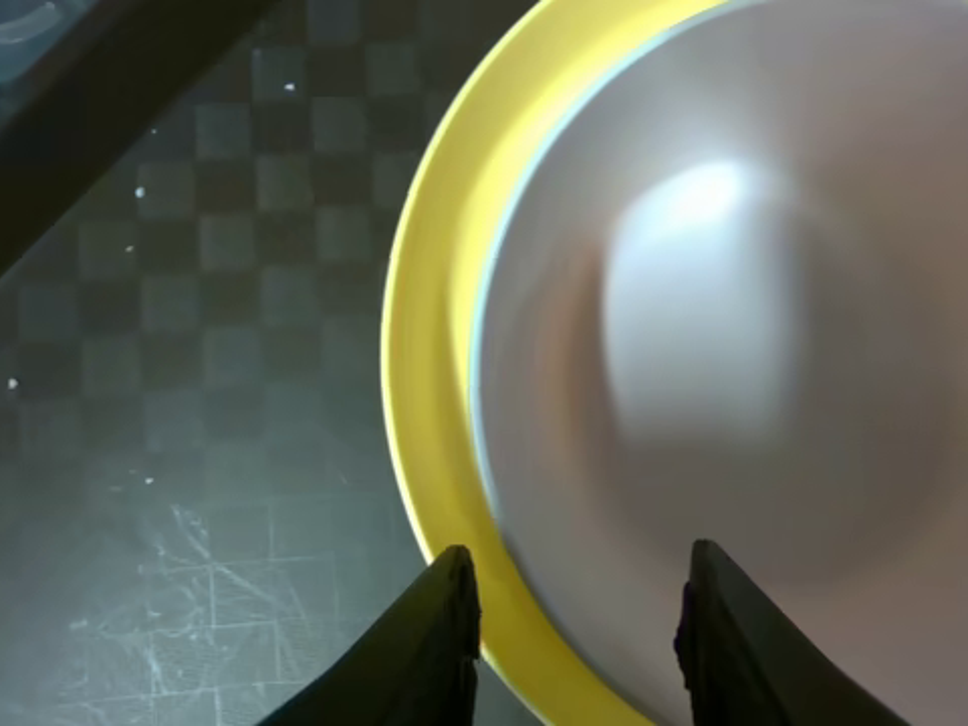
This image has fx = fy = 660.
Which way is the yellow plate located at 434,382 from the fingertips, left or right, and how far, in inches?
1.0 inches to the left
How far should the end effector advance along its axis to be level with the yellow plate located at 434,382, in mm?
about 39 millimeters
